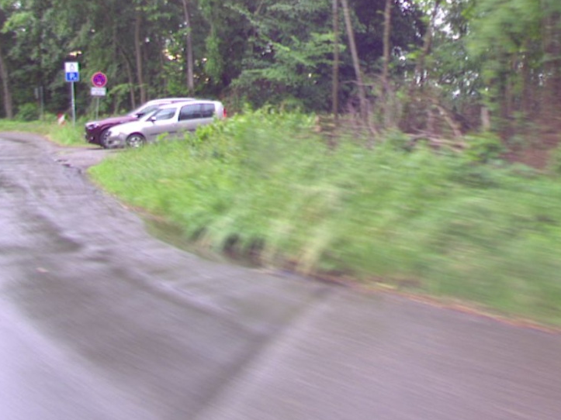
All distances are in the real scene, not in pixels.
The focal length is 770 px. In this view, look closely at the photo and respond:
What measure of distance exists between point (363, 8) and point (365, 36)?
512 cm

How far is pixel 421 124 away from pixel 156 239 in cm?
620

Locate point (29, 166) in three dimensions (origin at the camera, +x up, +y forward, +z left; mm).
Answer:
(1277, 23547, 7333)

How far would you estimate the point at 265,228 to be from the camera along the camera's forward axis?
9.35 m

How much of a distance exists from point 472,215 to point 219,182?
235 inches

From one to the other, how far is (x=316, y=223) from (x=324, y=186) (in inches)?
24.6

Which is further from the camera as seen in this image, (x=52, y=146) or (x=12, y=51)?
(x=12, y=51)

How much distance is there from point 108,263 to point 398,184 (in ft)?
87.7

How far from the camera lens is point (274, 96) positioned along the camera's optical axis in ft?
137

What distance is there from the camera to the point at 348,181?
8872 millimetres

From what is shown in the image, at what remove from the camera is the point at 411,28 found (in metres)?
45.3

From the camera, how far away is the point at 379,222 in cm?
833

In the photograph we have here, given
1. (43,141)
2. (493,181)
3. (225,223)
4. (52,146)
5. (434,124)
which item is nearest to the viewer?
(493,181)

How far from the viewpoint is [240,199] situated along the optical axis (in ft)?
35.1

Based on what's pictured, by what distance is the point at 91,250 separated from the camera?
3433 centimetres

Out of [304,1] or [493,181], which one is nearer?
[493,181]

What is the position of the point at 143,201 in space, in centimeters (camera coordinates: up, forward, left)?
(15, 1279, 218)

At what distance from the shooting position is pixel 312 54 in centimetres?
3554

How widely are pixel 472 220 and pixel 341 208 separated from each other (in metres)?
1.46

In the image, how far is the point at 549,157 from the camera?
12.3 m

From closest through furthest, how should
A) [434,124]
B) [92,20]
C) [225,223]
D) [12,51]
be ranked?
[225,223] → [434,124] → [92,20] → [12,51]

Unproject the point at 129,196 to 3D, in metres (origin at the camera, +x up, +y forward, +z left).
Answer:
(0.27, 14.51, 2.74)
